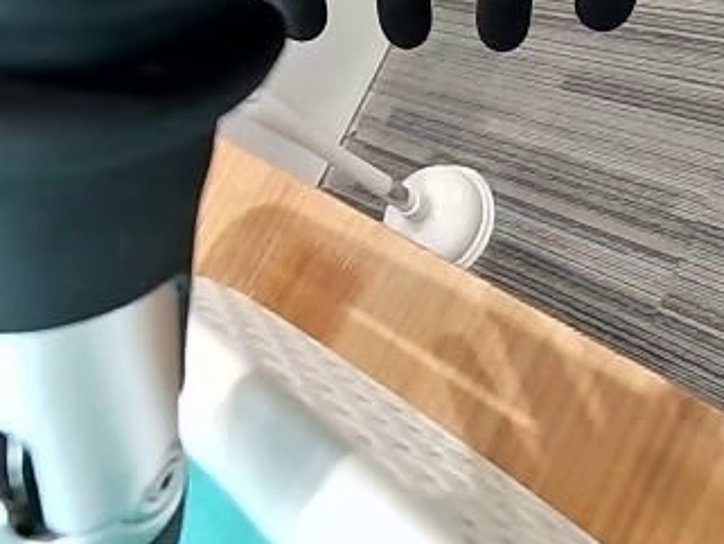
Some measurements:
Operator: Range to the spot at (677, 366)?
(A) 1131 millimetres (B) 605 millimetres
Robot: (B) 605 millimetres
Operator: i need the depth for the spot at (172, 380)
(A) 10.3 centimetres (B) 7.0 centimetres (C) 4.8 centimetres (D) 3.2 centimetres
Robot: (B) 7.0 centimetres
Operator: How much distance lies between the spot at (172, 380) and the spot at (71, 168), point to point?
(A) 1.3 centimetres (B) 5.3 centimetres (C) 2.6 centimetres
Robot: (C) 2.6 centimetres
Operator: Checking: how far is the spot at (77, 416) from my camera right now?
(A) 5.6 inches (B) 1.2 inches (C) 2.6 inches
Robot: (C) 2.6 inches
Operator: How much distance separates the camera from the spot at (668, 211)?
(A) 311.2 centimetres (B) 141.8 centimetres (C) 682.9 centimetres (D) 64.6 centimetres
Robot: (D) 64.6 centimetres
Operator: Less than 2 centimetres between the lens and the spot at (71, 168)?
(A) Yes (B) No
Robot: (B) No
